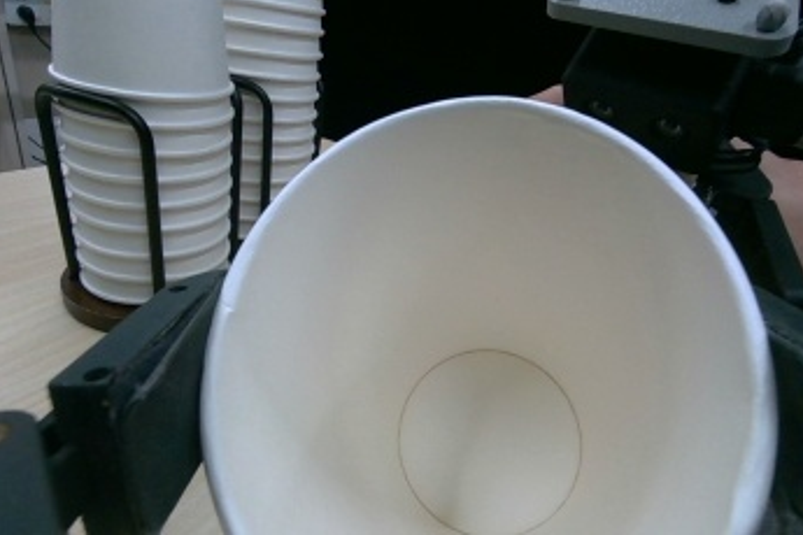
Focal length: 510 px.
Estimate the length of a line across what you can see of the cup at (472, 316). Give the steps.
Real size ~ 7.9 cm
Opposite edges: (215, 316), (759, 316)
Size in the image = 759 - 215 = 544 px
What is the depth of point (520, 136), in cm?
8.7
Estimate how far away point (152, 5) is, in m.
0.227
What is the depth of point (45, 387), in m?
0.242
